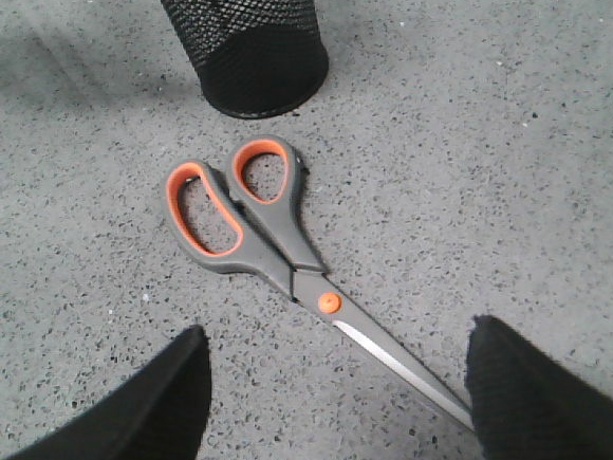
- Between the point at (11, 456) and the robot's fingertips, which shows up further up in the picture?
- the robot's fingertips
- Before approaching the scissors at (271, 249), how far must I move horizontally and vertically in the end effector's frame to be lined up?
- 3.4 cm left; 3.2 cm down
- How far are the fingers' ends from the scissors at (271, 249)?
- about 14.3 cm
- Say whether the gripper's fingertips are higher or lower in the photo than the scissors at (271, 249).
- lower
